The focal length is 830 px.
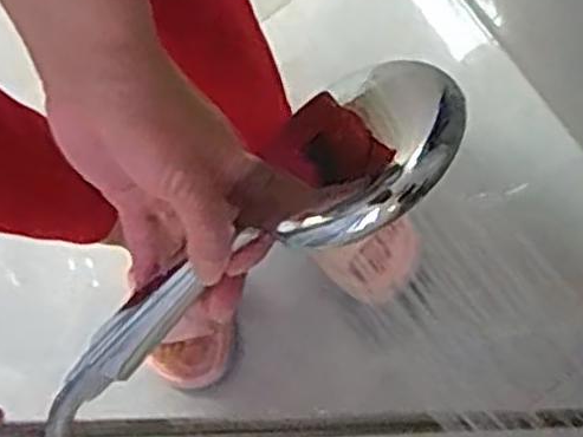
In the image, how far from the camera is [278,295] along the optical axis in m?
0.98

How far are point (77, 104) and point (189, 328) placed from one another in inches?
23.23

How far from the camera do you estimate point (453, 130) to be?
0.40 meters

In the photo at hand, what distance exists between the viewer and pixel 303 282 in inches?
38.55

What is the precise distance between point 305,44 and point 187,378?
43.8 cm

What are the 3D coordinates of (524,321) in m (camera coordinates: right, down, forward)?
(0.270, 0.120, 0.929)

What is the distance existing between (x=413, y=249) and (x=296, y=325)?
162mm

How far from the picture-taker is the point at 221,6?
0.72 m

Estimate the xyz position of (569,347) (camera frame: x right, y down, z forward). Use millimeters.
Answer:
(316, 148, 902)

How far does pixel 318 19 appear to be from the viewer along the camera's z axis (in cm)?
107.0

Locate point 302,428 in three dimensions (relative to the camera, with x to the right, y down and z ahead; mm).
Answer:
(9, 162, 642)

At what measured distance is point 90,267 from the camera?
42.92 inches

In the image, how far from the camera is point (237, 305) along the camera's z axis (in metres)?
0.98

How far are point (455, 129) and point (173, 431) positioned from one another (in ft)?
1.02

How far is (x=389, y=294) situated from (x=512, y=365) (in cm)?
16.4

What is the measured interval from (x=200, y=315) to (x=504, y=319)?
34.9 cm

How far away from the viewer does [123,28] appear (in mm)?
386

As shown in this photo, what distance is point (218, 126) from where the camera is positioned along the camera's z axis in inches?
16.68
